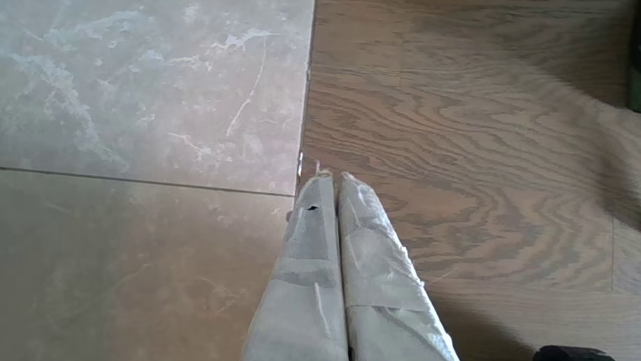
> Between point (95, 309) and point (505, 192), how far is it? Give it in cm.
Approximately 57.7 cm.
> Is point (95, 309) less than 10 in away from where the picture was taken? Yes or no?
no
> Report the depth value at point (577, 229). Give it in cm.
Looks like 62.9 cm.
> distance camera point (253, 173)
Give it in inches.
The camera is 24.2 in from point (253, 173).
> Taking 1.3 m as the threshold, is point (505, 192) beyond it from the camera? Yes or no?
no
